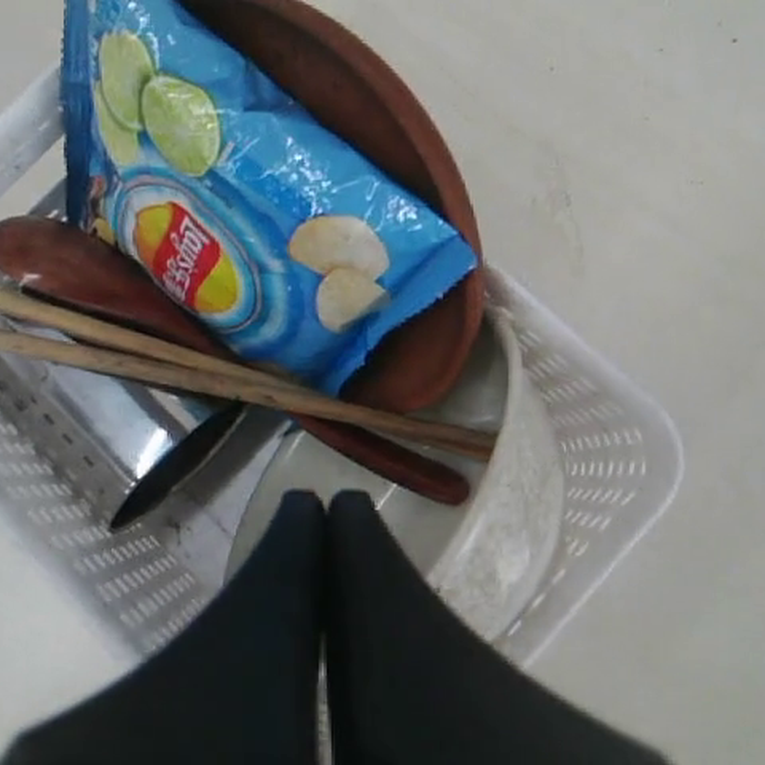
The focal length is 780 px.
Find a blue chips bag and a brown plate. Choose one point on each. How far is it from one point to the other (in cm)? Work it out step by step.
Blue chips bag: at (251, 214), depth ≈ 21.7 cm
Brown plate: at (332, 72), depth ≈ 20.1 cm
Difference in the image plane ≈ 4.0 cm
Depth difference = 21.7 - 20.1 = 1.6 cm
Total distance = √(difference in the image plane² + depth difference²) = √(4.0² + 1.6²) = 4.3 cm
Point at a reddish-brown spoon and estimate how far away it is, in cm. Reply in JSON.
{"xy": [59, 263], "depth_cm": 25.2}
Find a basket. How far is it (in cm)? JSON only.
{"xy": [141, 580], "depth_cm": 24.9}
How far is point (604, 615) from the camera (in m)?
0.29
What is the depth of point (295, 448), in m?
0.30
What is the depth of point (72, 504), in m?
0.26
